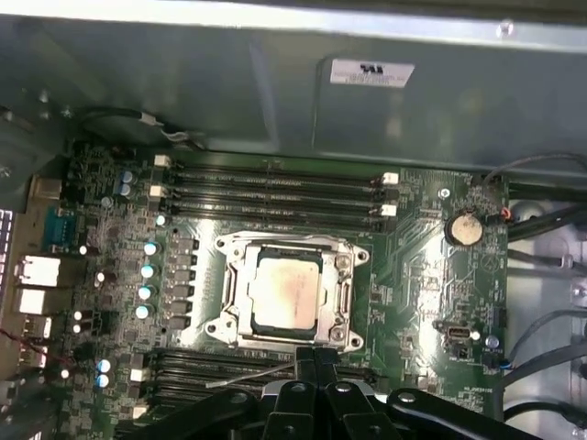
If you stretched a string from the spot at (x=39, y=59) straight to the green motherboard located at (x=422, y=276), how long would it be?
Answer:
Roughly 23.5 centimeters
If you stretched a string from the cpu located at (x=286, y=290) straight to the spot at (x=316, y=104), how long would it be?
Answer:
Roughly 11.8 centimeters
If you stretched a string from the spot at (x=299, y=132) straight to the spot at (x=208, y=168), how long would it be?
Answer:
Roughly 7.6 centimeters
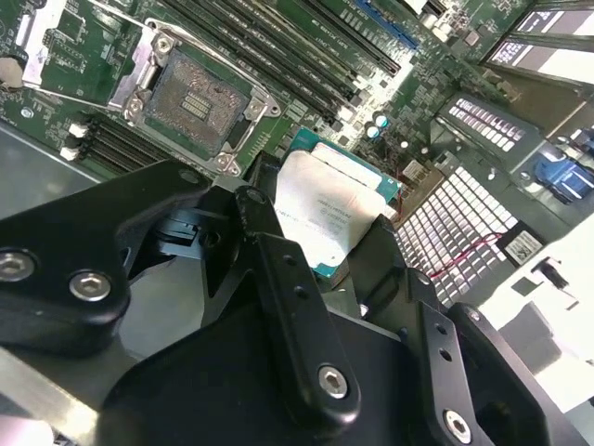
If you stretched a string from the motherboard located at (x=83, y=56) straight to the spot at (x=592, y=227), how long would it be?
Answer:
Roughly 29.7 centimeters
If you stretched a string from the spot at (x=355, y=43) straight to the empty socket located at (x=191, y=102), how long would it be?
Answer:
Roughly 11.8 centimeters
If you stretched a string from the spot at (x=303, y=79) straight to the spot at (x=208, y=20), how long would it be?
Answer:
Roughly 7.1 centimeters
